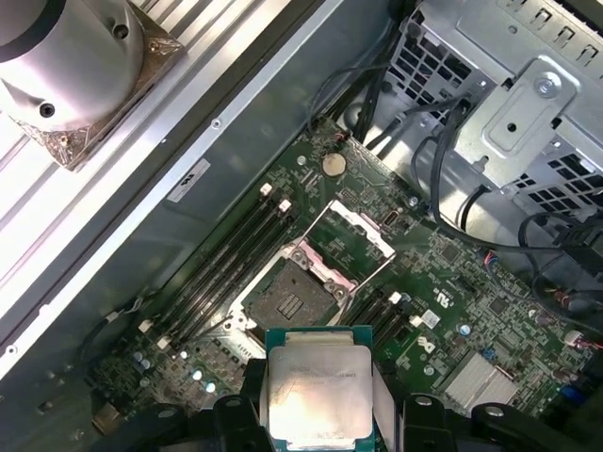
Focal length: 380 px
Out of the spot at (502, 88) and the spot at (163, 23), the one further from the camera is the spot at (163, 23).
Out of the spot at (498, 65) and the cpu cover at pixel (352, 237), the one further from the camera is the cpu cover at pixel (352, 237).
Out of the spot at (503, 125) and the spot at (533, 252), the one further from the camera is the spot at (533, 252).
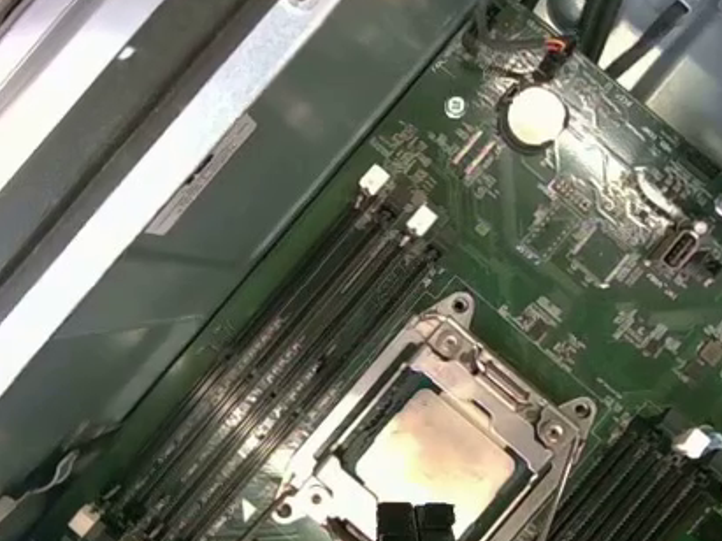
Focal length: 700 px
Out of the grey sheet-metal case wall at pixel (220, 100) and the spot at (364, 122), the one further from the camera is the spot at (364, 122).
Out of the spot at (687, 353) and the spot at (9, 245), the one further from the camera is the spot at (687, 353).
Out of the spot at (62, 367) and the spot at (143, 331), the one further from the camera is the spot at (143, 331).
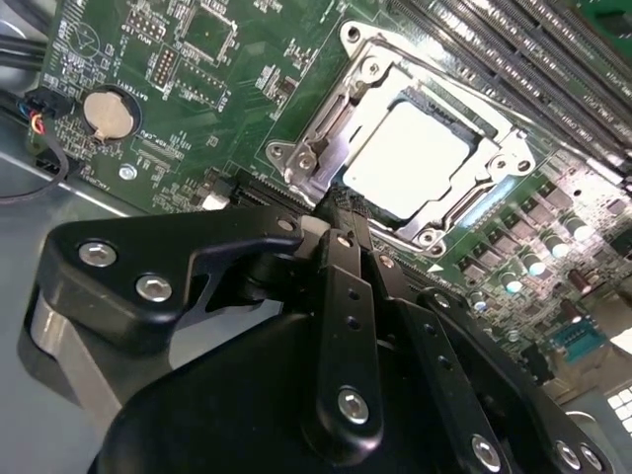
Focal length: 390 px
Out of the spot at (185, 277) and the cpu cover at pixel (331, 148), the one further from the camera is the cpu cover at pixel (331, 148).
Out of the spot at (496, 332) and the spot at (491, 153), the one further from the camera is the spot at (496, 332).
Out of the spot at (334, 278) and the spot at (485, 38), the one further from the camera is the spot at (485, 38).
